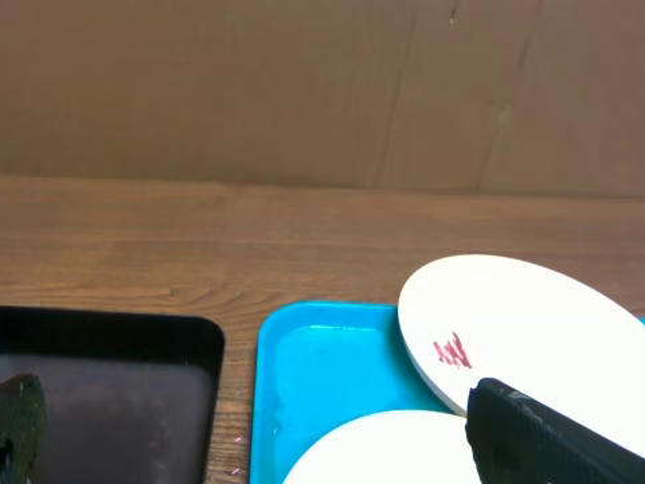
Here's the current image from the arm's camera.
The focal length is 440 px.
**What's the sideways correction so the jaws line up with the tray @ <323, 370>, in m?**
Just about 0.048 m to the right.

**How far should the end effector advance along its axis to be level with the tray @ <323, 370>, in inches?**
Estimated 6.9 in.

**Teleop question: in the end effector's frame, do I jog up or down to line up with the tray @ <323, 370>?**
It's down.

